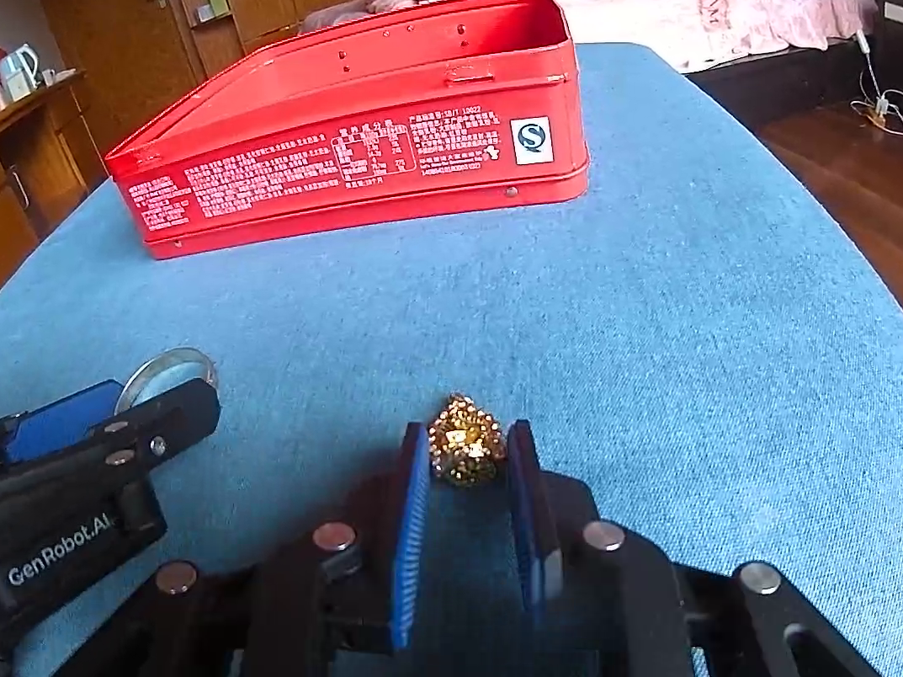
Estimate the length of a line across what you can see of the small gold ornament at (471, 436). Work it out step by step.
Physical span ≈ 2.0 cm
Edges: (444, 479), (488, 412)
Span in pixels = √((488 - 444)² + (479 - 412)²) = 80 px
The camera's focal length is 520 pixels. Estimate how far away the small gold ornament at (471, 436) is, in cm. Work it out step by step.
Distance = focal length · physical span / span in pixels = 520 · 2.0 / 80 = 13.0 cm
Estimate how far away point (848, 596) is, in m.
0.078
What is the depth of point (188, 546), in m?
0.121
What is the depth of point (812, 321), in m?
0.139
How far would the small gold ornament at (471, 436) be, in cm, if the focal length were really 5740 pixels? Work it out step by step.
Distance = focal length · physical span / span in pixels = 5740 · 2.0 / 80 = 143.5 cm
